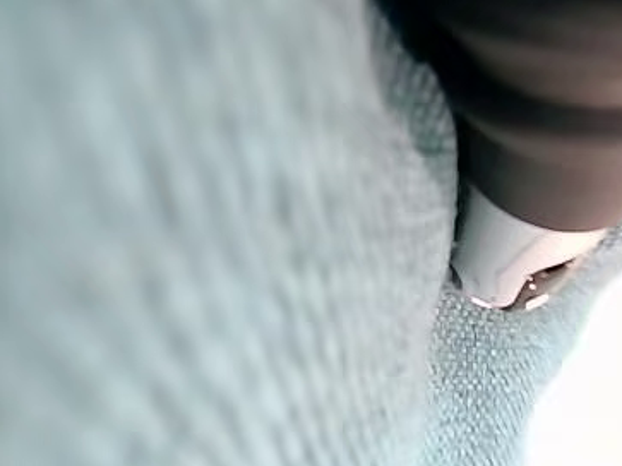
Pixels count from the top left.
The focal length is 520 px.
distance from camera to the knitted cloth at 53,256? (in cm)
10.6 cm
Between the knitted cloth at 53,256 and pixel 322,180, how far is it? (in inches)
2.3 in
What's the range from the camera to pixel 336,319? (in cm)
9.6 cm
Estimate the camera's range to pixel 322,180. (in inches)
3.2 in
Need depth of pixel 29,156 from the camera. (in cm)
9.9 cm
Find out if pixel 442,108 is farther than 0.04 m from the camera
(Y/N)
Y
